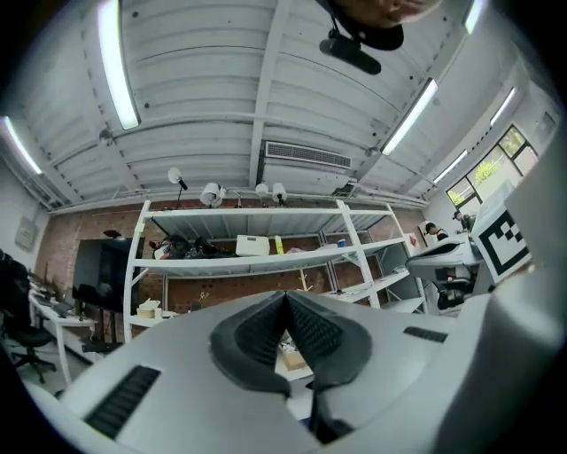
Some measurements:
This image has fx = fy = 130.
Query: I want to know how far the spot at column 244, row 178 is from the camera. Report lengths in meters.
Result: 2.011
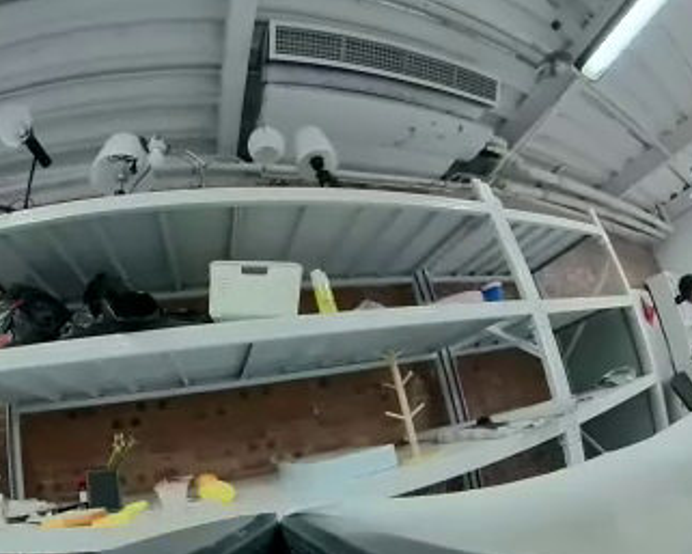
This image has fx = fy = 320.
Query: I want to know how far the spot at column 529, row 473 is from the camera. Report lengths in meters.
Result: 1.578
